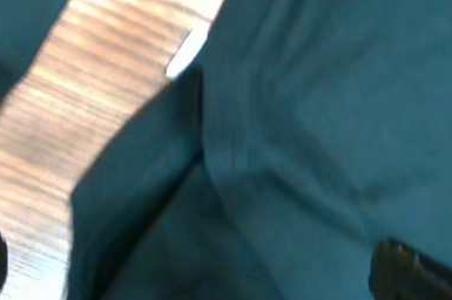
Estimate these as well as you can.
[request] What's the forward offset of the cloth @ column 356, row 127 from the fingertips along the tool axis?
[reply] approx. 9.3 cm
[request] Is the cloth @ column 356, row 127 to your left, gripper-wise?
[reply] no
